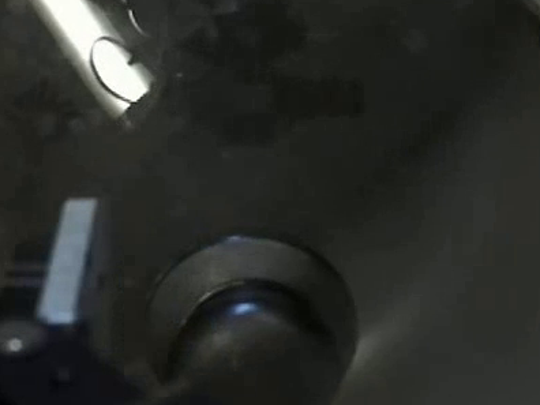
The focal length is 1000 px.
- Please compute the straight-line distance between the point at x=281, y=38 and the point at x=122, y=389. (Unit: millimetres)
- 181 mm
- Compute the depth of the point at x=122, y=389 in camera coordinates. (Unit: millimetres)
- 107 mm
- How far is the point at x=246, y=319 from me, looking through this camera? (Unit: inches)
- 10.2 in
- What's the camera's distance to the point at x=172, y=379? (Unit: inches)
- 10.3 in
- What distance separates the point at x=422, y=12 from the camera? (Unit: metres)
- 0.277 m
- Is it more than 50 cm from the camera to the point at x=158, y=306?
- No
